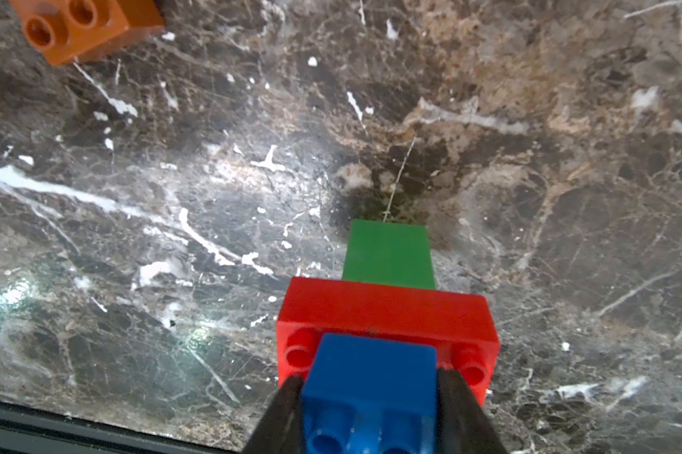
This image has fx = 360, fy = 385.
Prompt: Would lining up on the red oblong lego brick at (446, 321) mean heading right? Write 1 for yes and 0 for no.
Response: 1

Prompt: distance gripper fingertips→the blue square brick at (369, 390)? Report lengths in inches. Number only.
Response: 0.5

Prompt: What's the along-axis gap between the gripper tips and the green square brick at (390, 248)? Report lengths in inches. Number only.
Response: 2.0

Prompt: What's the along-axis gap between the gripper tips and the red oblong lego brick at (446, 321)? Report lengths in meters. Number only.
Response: 0.016

